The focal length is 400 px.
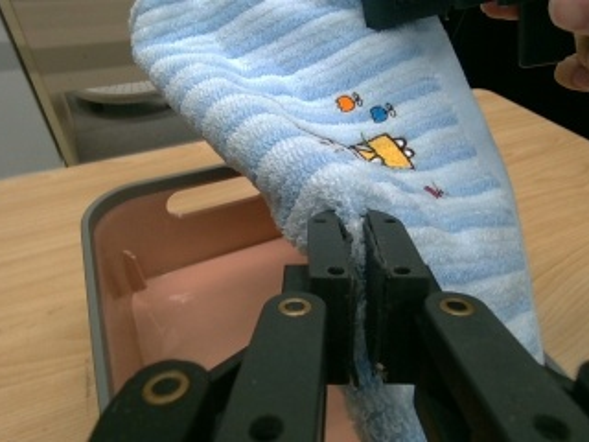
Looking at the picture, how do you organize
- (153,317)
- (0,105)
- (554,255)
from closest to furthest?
(153,317)
(554,255)
(0,105)

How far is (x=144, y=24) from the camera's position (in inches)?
7.58

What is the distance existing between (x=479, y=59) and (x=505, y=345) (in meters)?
1.418

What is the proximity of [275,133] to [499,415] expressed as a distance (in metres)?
0.107

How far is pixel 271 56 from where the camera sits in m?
0.186

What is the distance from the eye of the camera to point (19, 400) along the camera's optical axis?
25.8cm

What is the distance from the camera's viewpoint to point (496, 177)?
174 mm

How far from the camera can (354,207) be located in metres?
0.116

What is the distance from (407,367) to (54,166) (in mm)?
1497

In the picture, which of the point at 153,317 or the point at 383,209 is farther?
the point at 153,317

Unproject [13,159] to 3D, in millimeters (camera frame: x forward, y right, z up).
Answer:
(1245, -856, 189)

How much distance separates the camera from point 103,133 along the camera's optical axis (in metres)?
1.666

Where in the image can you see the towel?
(361, 111)

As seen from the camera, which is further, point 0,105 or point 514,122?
point 0,105

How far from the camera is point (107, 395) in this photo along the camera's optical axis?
171 mm

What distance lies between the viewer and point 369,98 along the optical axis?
0.591 ft

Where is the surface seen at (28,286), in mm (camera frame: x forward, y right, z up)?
(328, -214, -53)

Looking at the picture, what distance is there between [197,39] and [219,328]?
19.8 cm
